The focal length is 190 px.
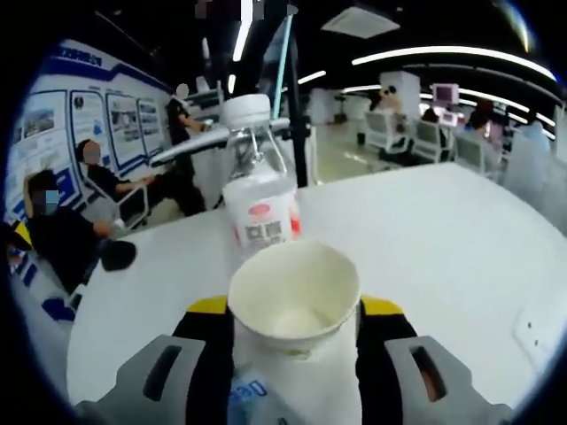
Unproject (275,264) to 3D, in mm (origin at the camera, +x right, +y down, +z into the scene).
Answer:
(-11, 34, 129)

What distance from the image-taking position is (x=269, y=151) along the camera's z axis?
0.119 metres

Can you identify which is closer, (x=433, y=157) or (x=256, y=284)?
(x=256, y=284)

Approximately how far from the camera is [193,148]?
0.941 ft

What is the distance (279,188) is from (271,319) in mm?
102

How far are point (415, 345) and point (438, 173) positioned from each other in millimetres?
600

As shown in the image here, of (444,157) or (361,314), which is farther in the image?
(444,157)

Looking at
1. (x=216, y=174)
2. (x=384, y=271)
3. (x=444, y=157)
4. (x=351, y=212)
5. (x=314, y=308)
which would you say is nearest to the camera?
(x=314, y=308)

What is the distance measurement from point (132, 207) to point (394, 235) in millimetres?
1504

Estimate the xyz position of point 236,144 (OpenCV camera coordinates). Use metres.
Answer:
(-0.037, -0.048, 0.117)

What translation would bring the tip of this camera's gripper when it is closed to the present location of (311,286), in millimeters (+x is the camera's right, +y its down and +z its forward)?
(3, -3, 6)

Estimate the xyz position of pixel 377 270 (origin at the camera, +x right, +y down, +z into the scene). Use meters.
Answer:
(0.099, 0.063, 0.196)

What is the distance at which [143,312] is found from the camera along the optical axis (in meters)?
0.155

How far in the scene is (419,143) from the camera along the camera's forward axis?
2000 millimetres

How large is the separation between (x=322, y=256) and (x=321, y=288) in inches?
1.06

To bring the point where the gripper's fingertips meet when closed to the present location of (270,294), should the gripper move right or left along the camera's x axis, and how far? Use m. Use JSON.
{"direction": "left", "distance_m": 0.027}

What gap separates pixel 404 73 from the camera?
3140 millimetres

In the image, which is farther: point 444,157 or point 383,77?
point 383,77

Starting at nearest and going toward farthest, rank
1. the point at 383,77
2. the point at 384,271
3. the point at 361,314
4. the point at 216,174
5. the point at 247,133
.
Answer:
1. the point at 361,314
2. the point at 247,133
3. the point at 384,271
4. the point at 216,174
5. the point at 383,77

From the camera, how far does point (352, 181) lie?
0.428 metres

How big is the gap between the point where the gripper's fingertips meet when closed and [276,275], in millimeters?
26

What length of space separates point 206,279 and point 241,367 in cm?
12.1

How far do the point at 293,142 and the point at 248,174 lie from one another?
15.98 inches

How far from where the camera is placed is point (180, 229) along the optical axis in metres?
0.312

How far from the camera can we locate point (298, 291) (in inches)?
5.39

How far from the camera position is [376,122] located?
83.88 inches

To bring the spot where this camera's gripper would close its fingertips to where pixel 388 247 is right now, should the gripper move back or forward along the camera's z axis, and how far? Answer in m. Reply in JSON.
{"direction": "forward", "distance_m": 0.097}
